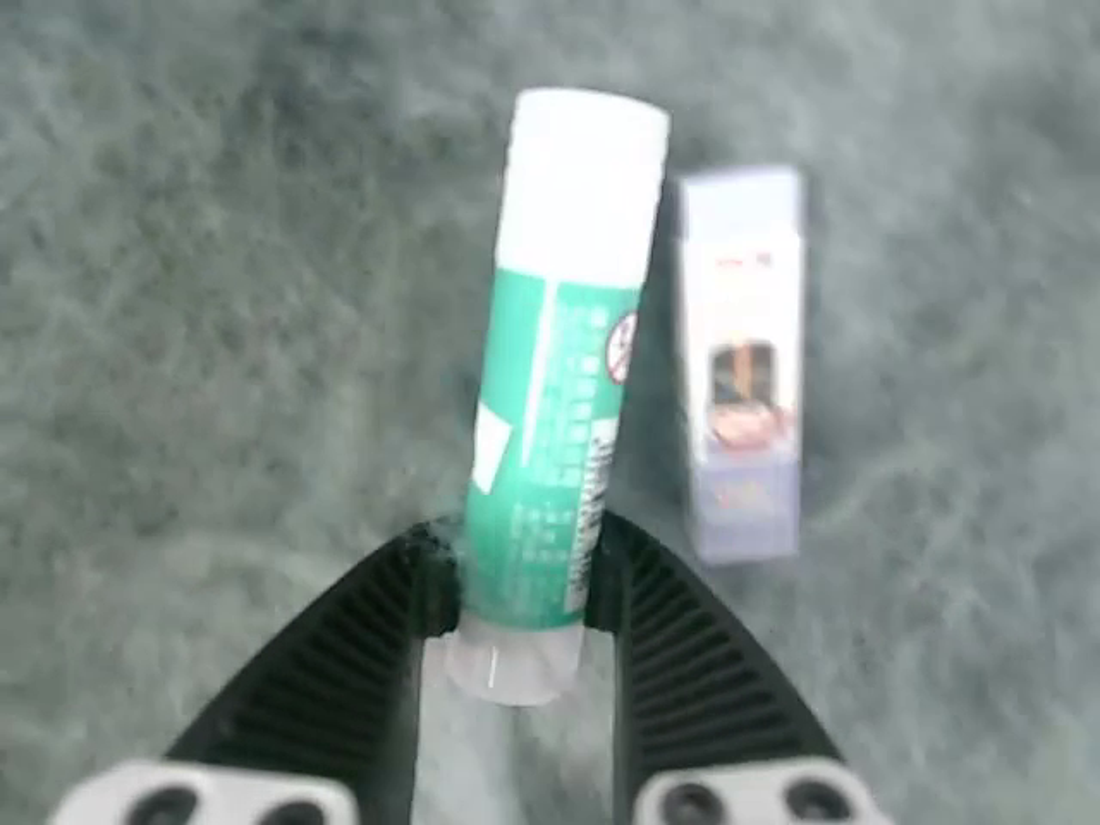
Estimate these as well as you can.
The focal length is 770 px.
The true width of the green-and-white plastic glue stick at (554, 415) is 0.8 in.
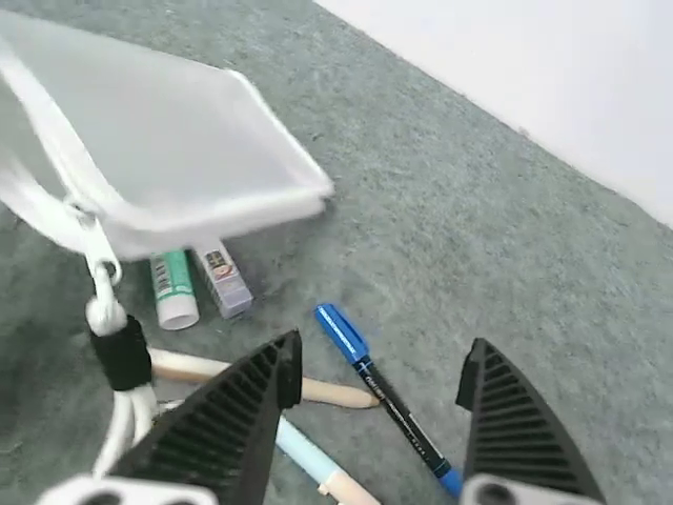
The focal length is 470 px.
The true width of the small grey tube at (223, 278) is 0.7 in.
